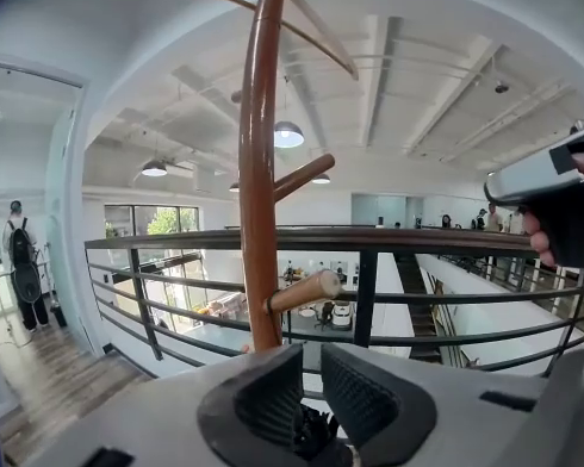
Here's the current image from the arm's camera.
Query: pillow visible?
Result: no
Query: Give the pixel coordinates of any pole.
Result: (258, 192)
Query: What's the straight distance from pixel (433, 175) over to pixel (404, 166)? Don't use digits.
Result: ninety-five centimetres
Query: At what distance from the camera does pixel (289, 167) appear? Don't use digits.
Result: five hundred thirty-one centimetres
